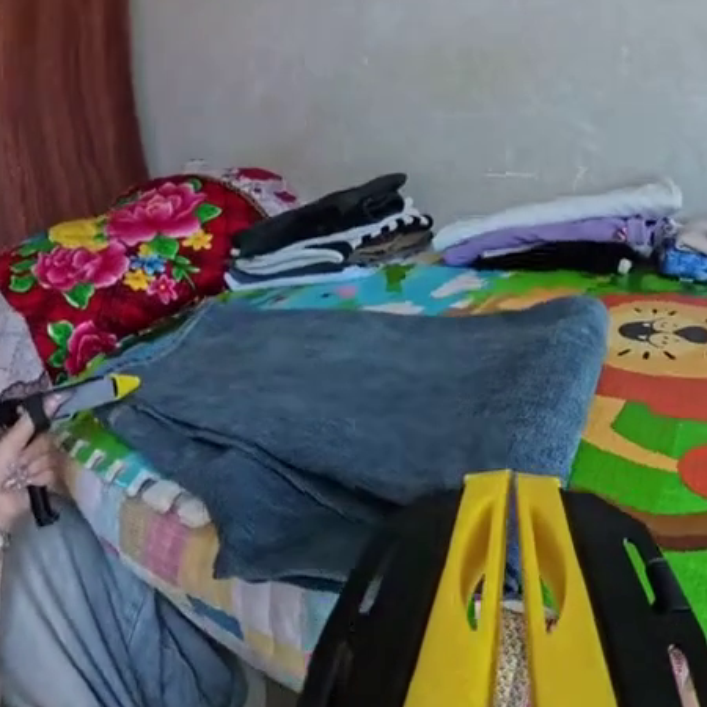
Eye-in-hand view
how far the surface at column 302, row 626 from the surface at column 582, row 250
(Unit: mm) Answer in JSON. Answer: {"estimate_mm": 730}
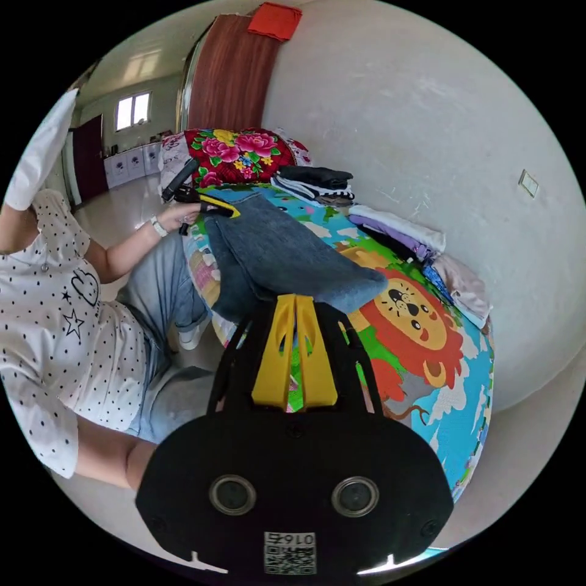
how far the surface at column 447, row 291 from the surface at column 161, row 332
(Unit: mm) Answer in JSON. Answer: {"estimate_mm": 1103}
